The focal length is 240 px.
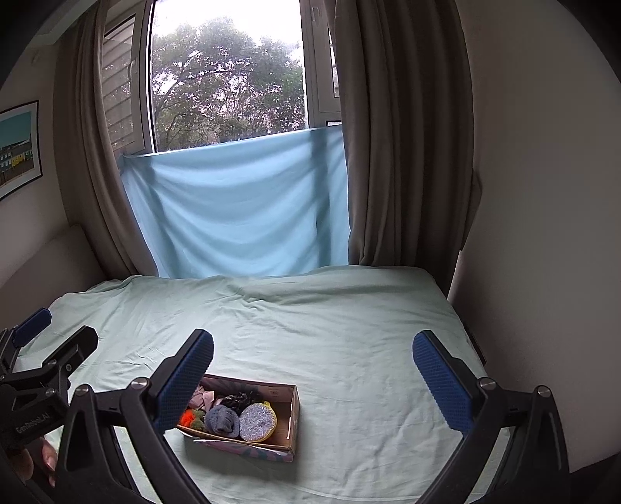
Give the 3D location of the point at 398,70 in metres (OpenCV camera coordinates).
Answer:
(0.362, -0.785, 0.676)

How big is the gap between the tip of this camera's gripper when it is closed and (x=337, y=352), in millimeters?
627

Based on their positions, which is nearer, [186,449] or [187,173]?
[186,449]

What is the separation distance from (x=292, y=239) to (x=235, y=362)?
2.321 feet

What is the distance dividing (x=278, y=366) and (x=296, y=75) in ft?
4.053

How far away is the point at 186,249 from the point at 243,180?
541 mm

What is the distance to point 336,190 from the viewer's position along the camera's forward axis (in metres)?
1.093

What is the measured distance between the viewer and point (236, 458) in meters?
0.415

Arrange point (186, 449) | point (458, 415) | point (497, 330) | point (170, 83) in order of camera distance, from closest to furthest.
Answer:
point (458, 415) → point (186, 449) → point (497, 330) → point (170, 83)

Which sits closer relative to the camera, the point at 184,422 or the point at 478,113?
the point at 184,422

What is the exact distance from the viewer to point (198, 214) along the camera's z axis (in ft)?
3.776

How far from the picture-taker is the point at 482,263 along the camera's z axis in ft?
2.689

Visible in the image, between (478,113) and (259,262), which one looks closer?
(478,113)

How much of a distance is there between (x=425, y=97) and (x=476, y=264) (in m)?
0.756

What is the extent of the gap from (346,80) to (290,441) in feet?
3.730

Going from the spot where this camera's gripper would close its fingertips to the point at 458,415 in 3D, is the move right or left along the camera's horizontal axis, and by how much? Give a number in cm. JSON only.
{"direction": "right", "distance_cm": 5.7}

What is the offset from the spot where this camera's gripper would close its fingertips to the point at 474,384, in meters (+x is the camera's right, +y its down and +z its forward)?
(0.063, 0.010, -0.063)

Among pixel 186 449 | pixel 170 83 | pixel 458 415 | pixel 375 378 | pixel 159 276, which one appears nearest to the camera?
pixel 458 415

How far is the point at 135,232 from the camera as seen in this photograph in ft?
3.537

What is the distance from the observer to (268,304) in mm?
906

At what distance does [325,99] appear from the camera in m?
0.920

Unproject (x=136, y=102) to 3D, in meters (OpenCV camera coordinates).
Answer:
(-0.946, -0.892, 0.817)

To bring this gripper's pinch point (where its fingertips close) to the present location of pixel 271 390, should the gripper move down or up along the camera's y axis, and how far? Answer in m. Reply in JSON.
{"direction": "down", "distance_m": 0.281}

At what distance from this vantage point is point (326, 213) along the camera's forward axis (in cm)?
115.6

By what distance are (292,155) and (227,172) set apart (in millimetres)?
328

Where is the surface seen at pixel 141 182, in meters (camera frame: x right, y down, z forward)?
(-0.941, -0.465, 1.045)

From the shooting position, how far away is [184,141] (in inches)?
39.42
